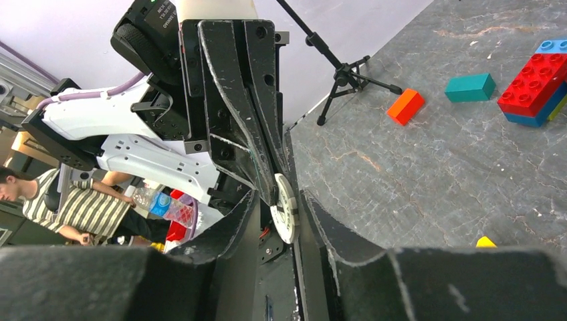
Give me the longest visible dimension of the orange block @ column 410, row 101.
=> 54 millimetres
Please check if the orange block @ column 410, row 101's width goes beyond 80 millimetres.
=> no
Say the depth of the teal block @ column 469, row 88.
=> 373 millimetres
